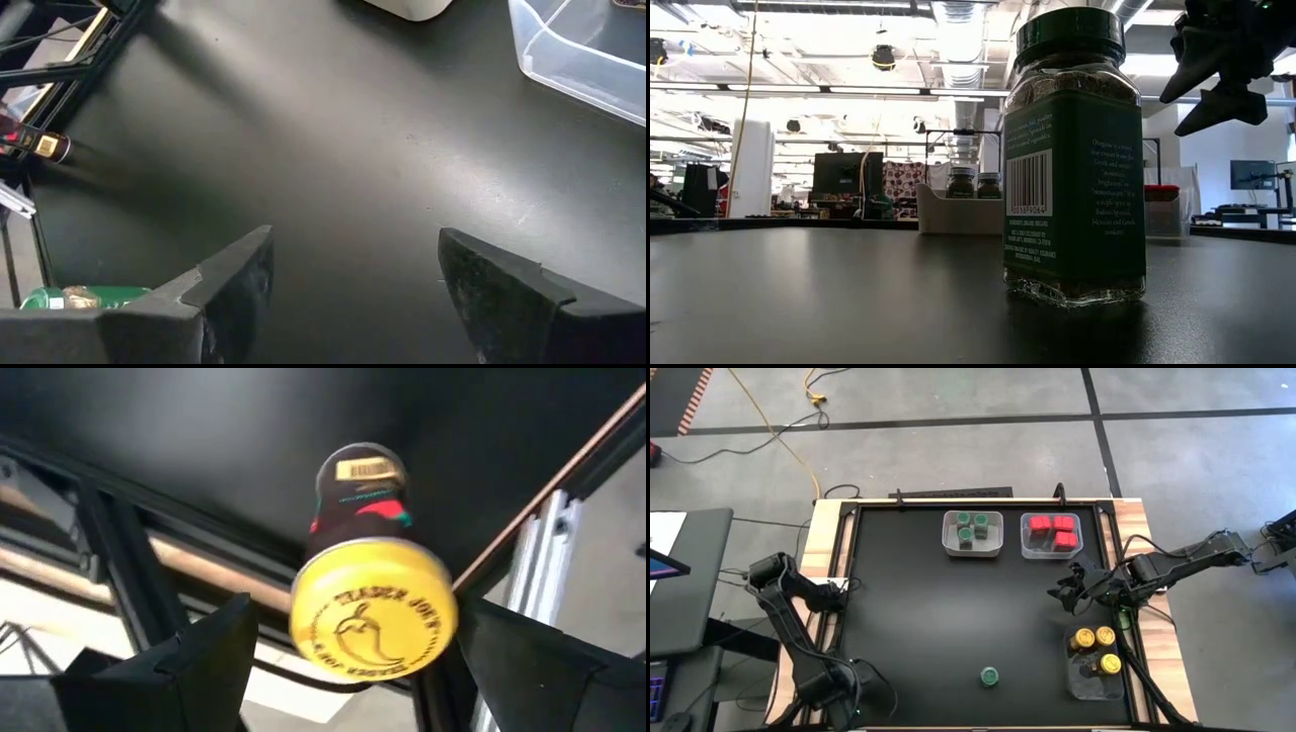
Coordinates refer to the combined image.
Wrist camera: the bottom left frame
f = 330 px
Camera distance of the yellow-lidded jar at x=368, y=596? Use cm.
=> About 8.7 centimetres.
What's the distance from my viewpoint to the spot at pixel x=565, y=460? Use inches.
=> About 6.5 inches.
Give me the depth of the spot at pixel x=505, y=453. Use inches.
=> About 6.5 inches.
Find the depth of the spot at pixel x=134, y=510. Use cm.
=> About 18.2 centimetres.
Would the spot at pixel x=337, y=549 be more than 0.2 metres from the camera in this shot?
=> No.
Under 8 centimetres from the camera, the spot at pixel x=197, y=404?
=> No.
